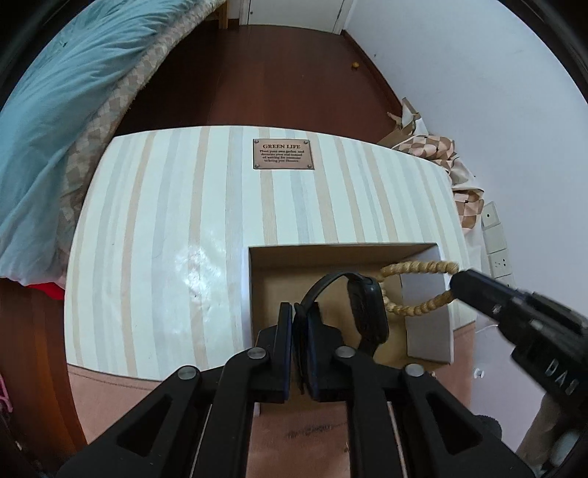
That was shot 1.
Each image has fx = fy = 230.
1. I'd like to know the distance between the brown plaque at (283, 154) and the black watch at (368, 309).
approx. 0.219m
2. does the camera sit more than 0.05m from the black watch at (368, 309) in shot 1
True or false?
true
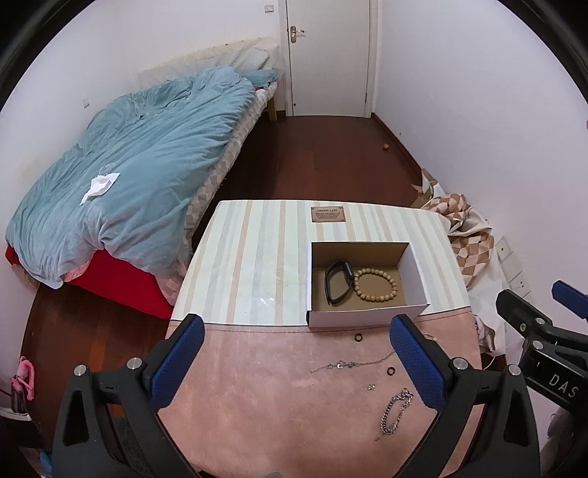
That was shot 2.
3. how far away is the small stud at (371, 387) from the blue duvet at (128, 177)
approx. 0.618m
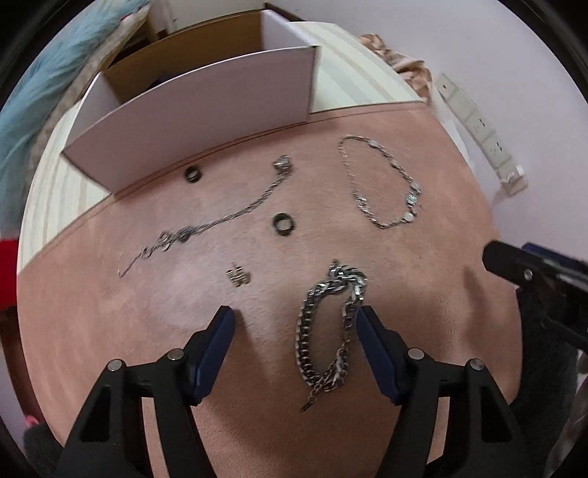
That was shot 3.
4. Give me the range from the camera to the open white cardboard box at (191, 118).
approx. 0.116m
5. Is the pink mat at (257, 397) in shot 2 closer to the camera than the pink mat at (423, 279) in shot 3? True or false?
false
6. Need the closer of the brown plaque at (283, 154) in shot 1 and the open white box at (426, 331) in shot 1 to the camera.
the open white box
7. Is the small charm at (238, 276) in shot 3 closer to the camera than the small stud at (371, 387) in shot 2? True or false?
true
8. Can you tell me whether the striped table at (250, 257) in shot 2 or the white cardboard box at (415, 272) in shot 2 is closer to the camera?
the white cardboard box
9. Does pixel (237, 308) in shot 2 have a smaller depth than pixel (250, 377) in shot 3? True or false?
false
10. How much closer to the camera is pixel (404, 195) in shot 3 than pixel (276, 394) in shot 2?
0.128m
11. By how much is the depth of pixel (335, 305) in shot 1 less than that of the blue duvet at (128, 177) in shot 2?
0.170m
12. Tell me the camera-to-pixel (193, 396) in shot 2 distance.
approx. 0.268m
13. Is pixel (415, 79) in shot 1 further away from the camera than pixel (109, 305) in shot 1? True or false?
true
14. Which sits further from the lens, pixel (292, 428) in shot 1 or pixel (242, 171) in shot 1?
pixel (242, 171) in shot 1
